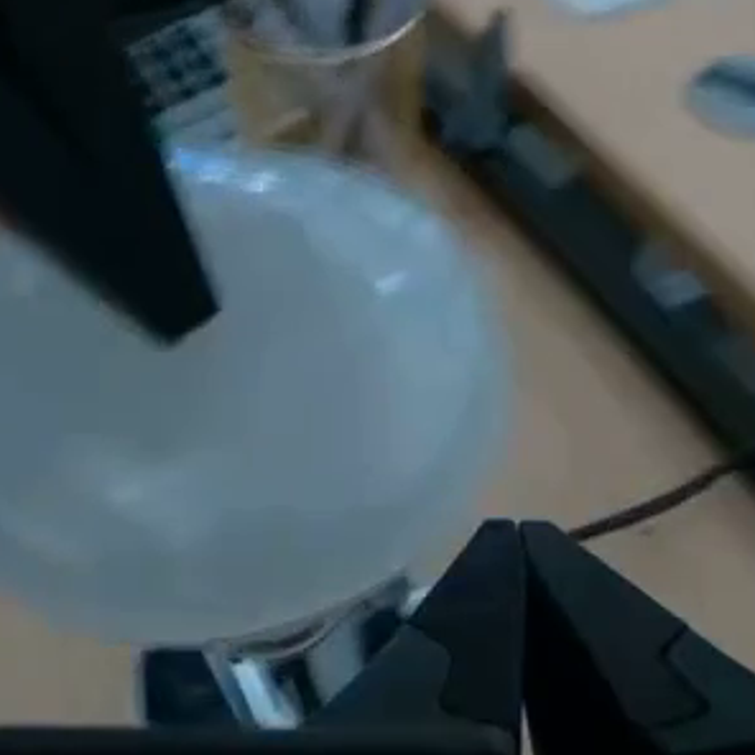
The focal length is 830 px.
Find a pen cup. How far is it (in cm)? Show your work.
Location: (327, 95)
Edge pixels: (226, 44), (419, 90)
Span in pixels = √((419 − 226)² + (90 − 44)²) = 198 px
Physical span ≈ 7.9 cm
Depth = focal length × physical span / span in pixels = 830 × 7.9 / 198 = 33.1 cm
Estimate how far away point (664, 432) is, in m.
0.33
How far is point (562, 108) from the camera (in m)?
0.45
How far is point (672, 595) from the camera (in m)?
0.29
